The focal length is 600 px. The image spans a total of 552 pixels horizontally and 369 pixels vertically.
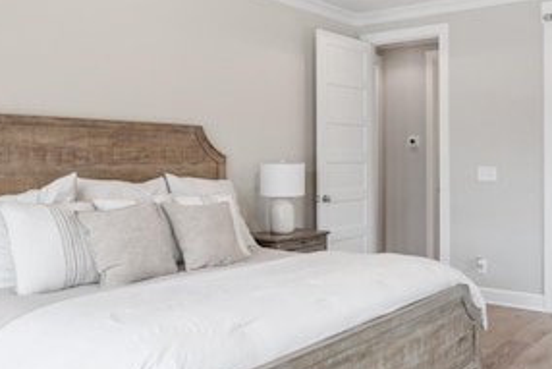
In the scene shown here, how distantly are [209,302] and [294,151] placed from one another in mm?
2845

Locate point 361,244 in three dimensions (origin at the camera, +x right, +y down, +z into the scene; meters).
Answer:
(0.79, 0.54, 5.38)

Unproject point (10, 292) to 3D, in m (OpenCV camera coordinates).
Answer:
(-1.09, 0.45, 2.81)

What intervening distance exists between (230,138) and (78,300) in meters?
2.27

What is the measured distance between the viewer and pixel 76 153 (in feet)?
11.9

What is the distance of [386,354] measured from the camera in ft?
8.12

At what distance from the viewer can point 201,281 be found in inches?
107

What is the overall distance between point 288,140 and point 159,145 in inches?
50.1

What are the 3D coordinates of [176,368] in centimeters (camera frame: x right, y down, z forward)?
(-26, 52, 180)

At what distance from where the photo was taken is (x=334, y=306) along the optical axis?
92.6 inches

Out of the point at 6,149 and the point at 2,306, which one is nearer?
the point at 2,306

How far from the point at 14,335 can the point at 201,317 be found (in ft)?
2.12

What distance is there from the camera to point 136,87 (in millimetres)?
3963

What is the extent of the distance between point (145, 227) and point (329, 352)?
1.23 meters

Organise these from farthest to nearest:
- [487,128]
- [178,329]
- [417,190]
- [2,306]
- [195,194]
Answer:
[417,190] → [487,128] → [195,194] → [2,306] → [178,329]

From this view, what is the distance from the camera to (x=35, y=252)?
2.81 m

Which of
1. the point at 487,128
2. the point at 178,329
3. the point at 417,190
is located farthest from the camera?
the point at 417,190

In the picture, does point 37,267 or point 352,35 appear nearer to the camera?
point 37,267

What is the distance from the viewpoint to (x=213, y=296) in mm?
2386

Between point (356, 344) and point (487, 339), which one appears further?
point (487, 339)

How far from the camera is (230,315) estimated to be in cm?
213

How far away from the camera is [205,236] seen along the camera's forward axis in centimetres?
321

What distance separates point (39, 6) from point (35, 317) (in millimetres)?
1945
